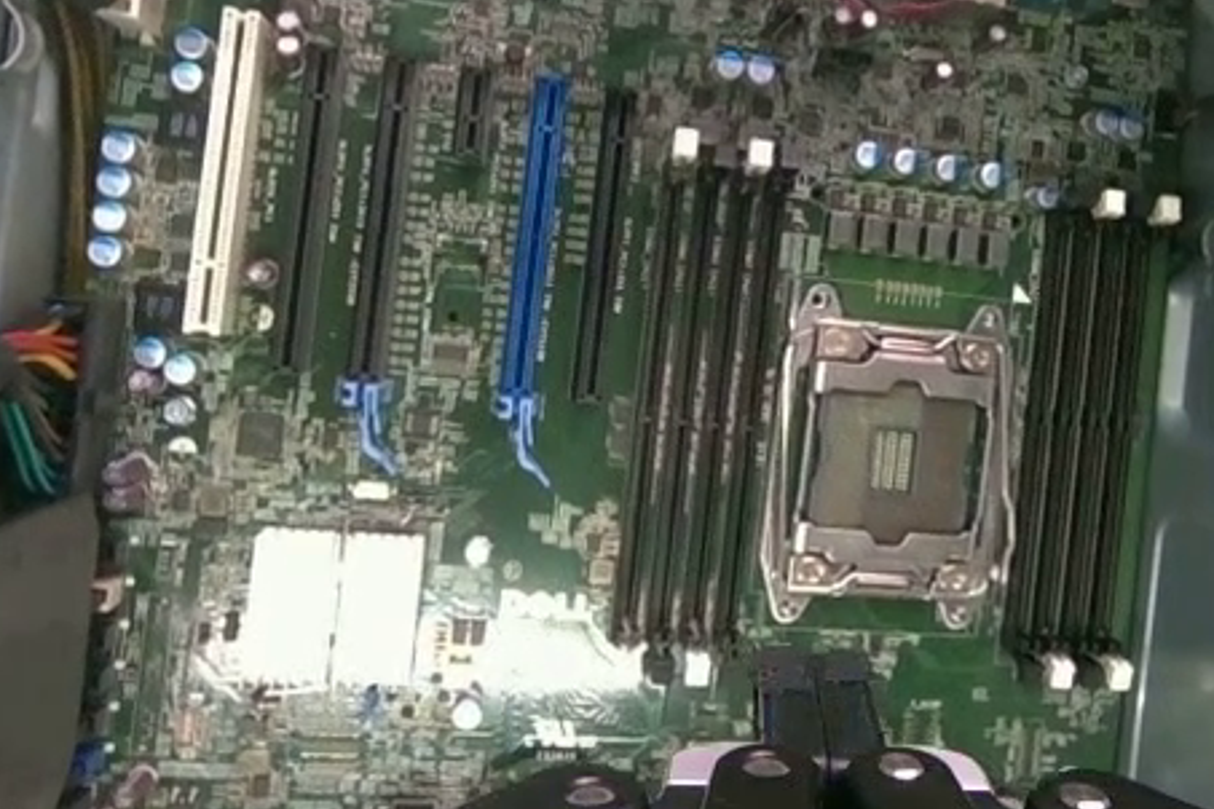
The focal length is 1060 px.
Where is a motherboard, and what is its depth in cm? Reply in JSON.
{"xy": [625, 322], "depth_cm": 31.0}
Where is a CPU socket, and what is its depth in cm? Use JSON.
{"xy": [885, 491], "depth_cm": 32.6}
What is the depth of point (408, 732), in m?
0.30
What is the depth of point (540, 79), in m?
0.30
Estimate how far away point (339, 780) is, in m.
0.29
